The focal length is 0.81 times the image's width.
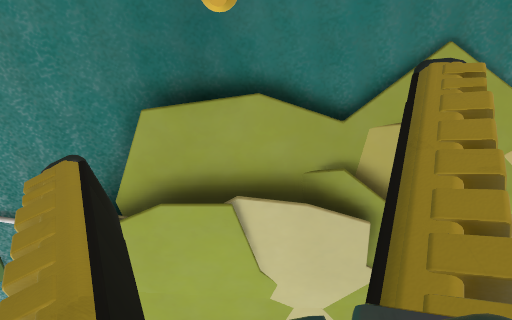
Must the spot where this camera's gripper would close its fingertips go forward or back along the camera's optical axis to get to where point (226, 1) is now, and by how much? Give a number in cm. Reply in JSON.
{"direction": "forward", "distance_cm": 8.5}

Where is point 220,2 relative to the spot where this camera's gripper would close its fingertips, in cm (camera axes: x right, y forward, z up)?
(-1.7, 8.5, 8.1)

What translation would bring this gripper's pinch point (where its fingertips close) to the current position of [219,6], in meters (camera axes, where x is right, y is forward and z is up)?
(-0.018, 0.086, 0.079)

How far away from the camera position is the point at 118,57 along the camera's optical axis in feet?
1.59

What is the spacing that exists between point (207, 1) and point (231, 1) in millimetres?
13

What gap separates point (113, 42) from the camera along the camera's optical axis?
0.47 metres

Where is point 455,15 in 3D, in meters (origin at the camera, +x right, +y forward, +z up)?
(0.223, 0.465, 0.162)

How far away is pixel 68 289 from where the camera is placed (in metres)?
0.09

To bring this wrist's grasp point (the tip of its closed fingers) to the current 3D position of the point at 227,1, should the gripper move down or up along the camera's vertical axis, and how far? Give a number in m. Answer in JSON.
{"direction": "up", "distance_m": 0.082}

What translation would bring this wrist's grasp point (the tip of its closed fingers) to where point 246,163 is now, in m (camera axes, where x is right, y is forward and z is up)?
(-0.010, 0.402, -0.009)

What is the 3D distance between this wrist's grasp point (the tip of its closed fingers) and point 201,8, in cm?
35.9

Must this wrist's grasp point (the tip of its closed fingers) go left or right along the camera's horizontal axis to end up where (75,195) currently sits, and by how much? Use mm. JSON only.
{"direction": "left", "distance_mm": 49}

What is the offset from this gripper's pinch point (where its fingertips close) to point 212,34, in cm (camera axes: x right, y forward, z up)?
(-4.7, 33.2, 13.8)

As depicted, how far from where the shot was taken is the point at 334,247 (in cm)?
60.1

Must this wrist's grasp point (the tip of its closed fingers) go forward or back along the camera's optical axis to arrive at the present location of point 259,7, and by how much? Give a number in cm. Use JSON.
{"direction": "forward", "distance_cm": 31.6}

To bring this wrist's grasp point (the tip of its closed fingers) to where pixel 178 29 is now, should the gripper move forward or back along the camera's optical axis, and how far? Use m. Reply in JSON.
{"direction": "forward", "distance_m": 0.328}

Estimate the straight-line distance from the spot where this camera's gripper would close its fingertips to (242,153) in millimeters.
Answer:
393

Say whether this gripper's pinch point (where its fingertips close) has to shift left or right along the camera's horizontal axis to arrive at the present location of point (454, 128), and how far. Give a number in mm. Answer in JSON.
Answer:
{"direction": "right", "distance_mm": 46}
